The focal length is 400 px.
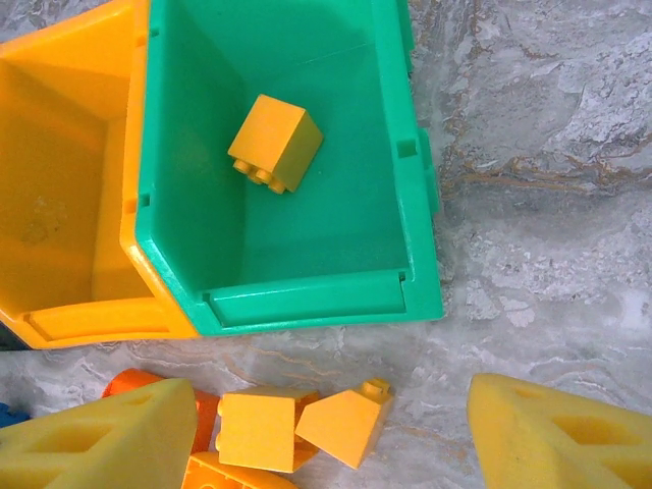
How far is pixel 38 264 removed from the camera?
0.783 feet

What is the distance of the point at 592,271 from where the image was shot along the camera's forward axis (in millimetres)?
180

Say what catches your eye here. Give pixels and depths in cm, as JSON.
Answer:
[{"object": "square yellow brick", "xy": [260, 429], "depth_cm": 18.3}, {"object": "sloped yellow brick", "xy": [346, 422], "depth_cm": 17.1}, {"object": "orange bin", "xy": [61, 183], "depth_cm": 26.0}, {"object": "green bin", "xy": [307, 295], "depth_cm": 17.7}, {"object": "orange brick", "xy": [209, 409], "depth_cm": 22.0}]

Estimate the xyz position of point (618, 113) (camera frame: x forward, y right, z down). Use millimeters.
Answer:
(190, 141, -64)

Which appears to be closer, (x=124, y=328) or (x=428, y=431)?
(x=428, y=431)

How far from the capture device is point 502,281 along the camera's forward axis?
0.628 feet

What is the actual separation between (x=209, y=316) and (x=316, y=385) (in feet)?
0.223

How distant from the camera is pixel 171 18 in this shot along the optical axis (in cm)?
19.8

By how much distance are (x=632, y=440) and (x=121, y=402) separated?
90 mm

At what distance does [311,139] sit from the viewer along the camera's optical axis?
22.6 cm

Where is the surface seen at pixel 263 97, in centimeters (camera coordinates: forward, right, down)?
(21.9, -3.5, -8.1)

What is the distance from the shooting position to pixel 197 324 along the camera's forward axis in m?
0.195

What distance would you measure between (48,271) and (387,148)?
0.720 ft

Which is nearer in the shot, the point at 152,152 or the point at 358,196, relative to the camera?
the point at 152,152

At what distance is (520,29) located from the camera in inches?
8.49

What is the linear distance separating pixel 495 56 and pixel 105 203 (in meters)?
0.272

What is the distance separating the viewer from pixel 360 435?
168 millimetres

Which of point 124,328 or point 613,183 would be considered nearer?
point 613,183
